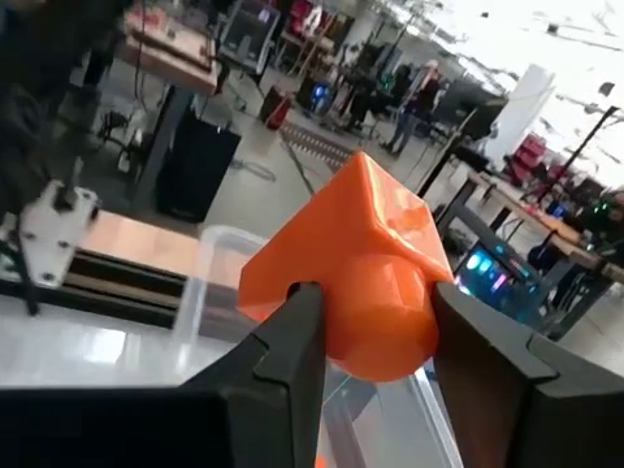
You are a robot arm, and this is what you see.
Distance (the spot at pixel [411, 102], the orange block located at [358, 254]) (feet) = 16
the spot at pixel [382, 117] depth from viewpoint (feet) = 16
depth at the spot at pixel [161, 185] (feet) = 7
proximity winner the orange block located at [358, 254] vs the spot at pixel [92, 380] = orange block located at [358, 254]
